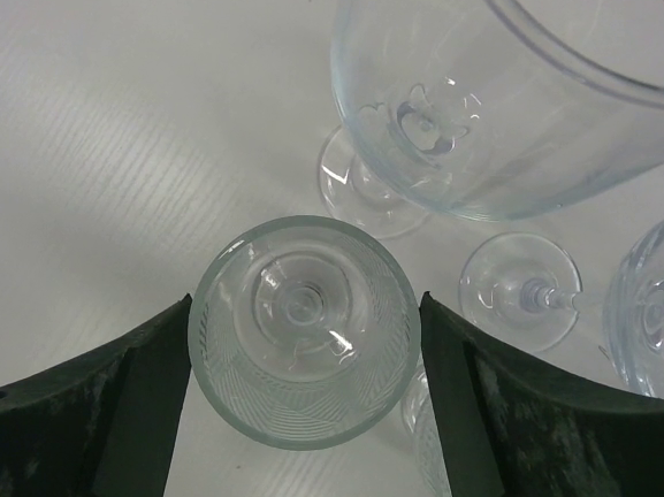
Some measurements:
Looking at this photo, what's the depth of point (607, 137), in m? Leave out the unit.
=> 0.26
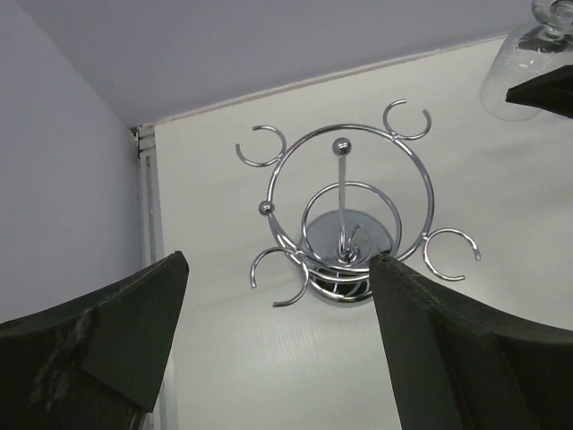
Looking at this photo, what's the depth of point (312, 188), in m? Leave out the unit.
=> 0.58
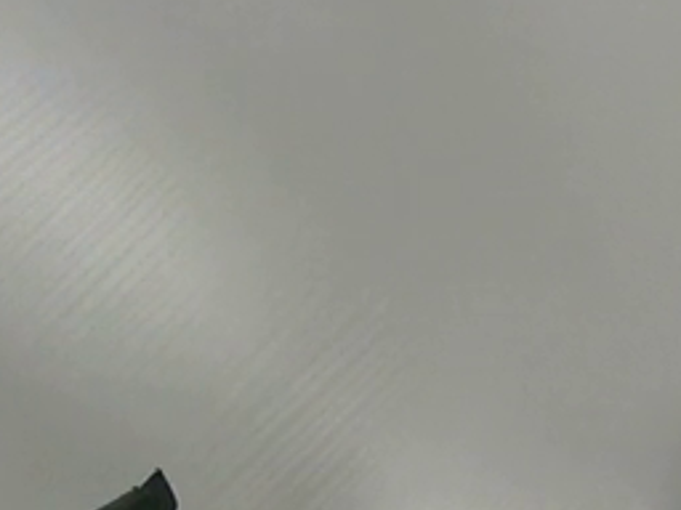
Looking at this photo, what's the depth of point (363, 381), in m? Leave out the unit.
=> 0.41
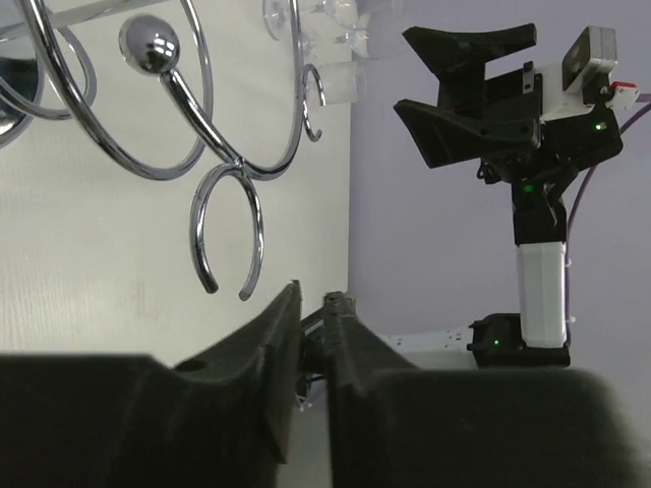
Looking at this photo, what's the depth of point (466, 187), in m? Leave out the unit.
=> 0.94
